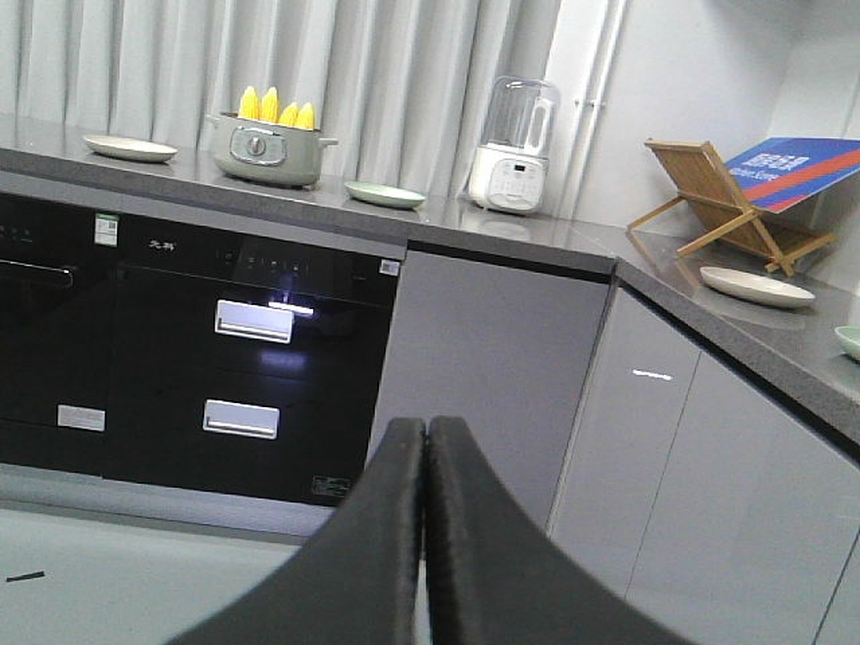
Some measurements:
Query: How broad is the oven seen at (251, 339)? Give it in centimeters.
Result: 58.4
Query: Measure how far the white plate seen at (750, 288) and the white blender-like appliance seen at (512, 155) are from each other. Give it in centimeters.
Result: 80.8
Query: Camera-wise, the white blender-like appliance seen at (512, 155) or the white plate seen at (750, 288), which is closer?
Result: white plate
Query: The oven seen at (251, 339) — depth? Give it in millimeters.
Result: 1474
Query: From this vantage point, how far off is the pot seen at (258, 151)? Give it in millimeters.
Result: 1447
